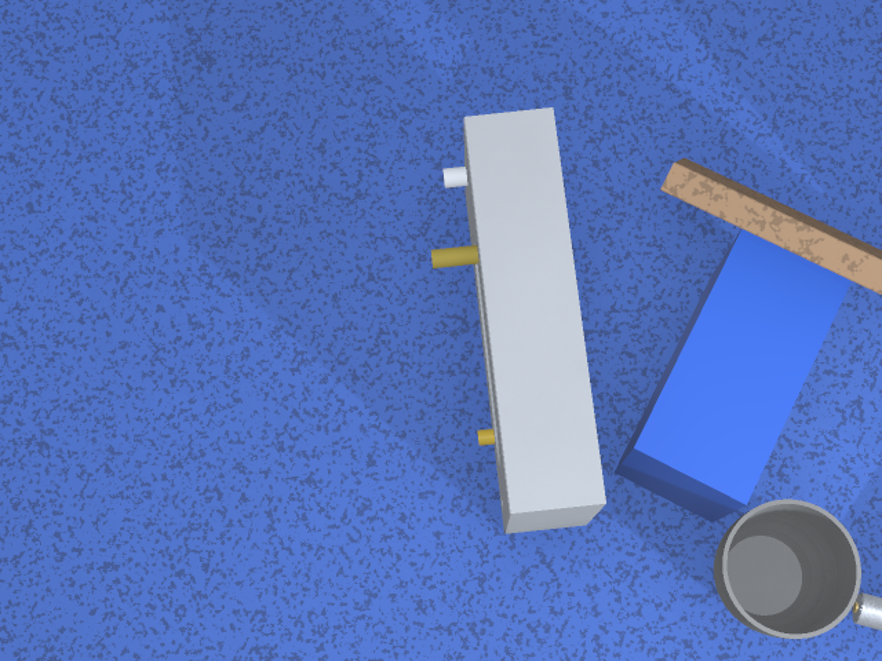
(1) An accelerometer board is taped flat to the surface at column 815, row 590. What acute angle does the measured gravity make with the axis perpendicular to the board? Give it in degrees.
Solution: roughly 74 deg
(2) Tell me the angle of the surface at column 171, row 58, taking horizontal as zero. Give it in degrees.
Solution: roughly 0 deg
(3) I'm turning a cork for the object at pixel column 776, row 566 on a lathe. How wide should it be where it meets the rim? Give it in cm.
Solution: roughly 5 cm
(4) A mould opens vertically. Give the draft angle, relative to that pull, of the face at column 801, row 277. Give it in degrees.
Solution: roughly 90 deg
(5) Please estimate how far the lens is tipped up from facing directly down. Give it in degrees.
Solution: roughly 14 deg
